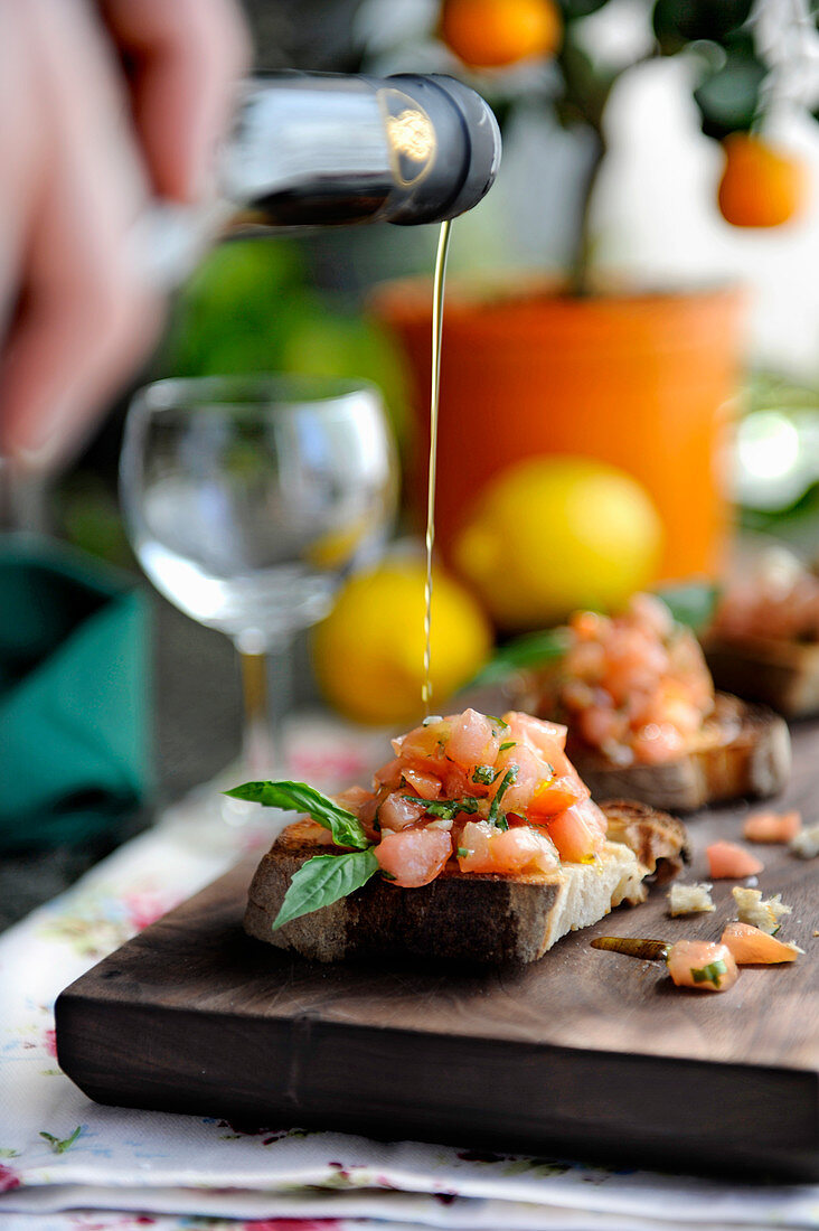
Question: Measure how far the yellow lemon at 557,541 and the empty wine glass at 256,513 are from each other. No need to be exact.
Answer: approx. 15 cm

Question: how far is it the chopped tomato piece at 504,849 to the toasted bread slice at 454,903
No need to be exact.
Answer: approx. 2 cm

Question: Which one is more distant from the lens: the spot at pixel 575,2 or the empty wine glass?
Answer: the spot at pixel 575,2

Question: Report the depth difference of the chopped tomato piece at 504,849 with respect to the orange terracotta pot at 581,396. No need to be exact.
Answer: approx. -33 cm

